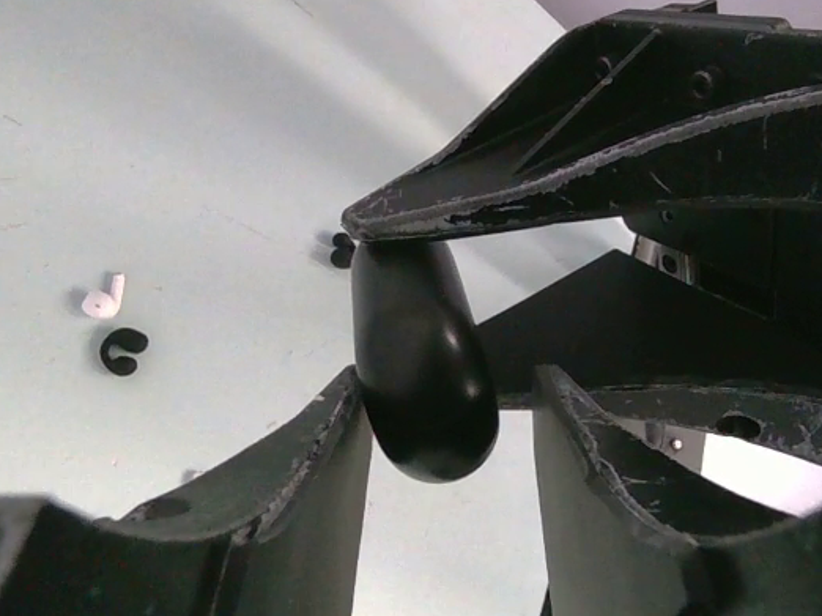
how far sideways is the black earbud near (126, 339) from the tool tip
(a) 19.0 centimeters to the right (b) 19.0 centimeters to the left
(b) 19.0 centimeters to the left
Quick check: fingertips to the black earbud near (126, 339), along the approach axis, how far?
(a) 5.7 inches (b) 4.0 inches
(a) 5.7 inches
